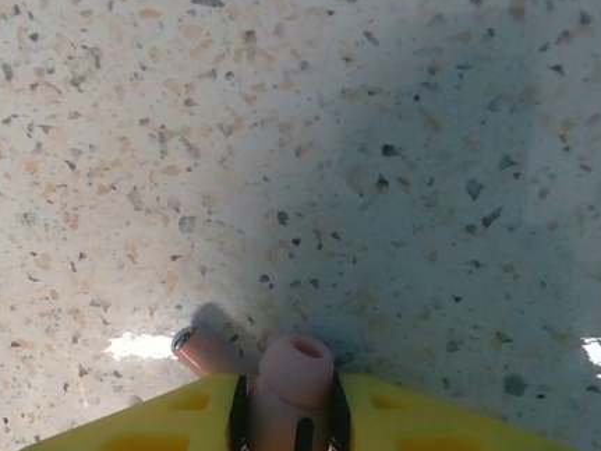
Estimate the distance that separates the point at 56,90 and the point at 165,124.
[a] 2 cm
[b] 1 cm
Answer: a
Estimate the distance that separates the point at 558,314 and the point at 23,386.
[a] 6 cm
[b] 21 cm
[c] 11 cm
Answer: c
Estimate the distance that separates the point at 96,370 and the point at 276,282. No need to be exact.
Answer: 4 cm
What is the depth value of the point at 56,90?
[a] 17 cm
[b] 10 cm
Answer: b
